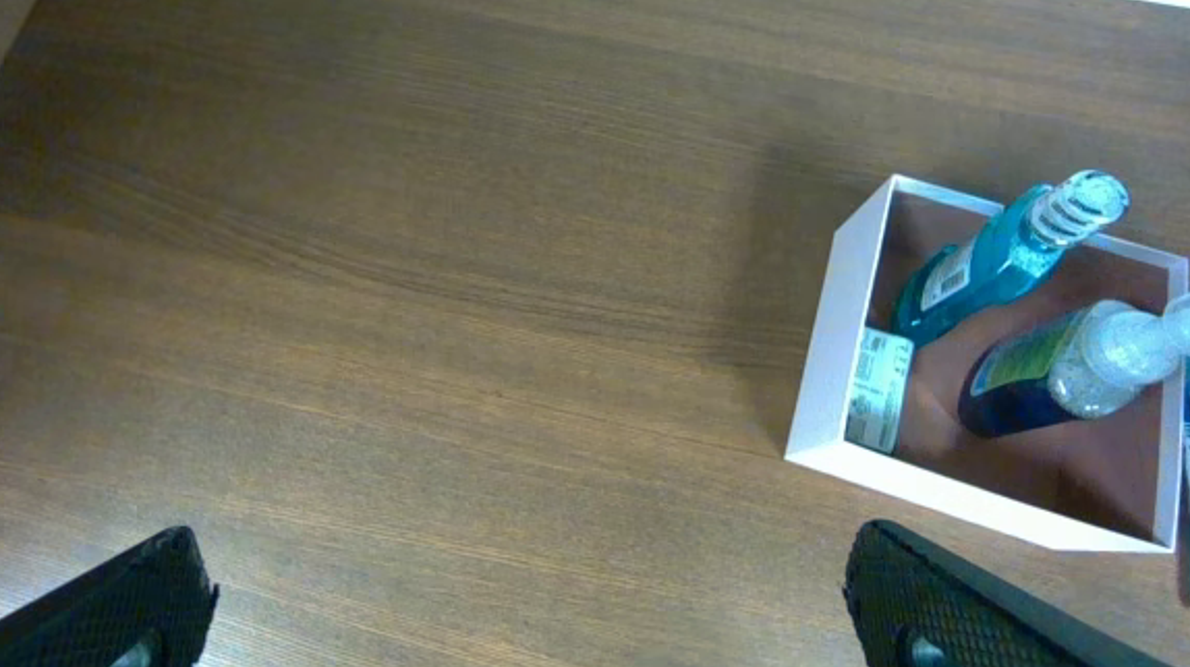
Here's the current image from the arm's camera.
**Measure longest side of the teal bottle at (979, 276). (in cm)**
17.7

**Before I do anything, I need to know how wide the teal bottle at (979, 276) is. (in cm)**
4.6

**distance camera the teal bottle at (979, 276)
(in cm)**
41.1

